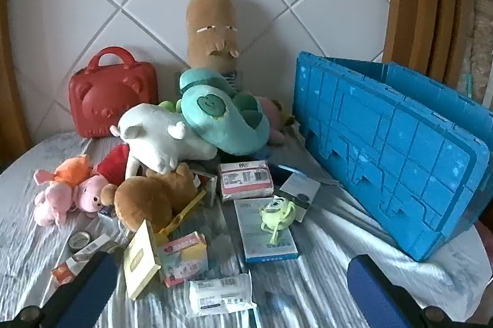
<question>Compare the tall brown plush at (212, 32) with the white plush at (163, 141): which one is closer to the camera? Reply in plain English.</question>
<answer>For the tall brown plush at (212, 32) versus the white plush at (163, 141), closer to the camera is the white plush.</answer>
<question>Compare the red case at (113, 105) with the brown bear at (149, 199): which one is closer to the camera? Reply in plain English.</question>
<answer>For the red case at (113, 105) versus the brown bear at (149, 199), closer to the camera is the brown bear.</answer>
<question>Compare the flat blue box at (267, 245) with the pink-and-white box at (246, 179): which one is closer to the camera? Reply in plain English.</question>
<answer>For the flat blue box at (267, 245) versus the pink-and-white box at (246, 179), closer to the camera is the flat blue box.</answer>
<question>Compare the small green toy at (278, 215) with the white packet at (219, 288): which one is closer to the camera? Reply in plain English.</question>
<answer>For the small green toy at (278, 215) versus the white packet at (219, 288), closer to the camera is the white packet.</answer>
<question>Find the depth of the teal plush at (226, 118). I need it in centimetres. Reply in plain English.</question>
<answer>In camera coordinates, the teal plush at (226, 118) has a depth of 55.5 centimetres.</answer>
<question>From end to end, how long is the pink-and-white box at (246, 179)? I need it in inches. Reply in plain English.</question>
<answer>The true length of the pink-and-white box at (246, 179), not its pixel size, is 4.6 inches.</answer>
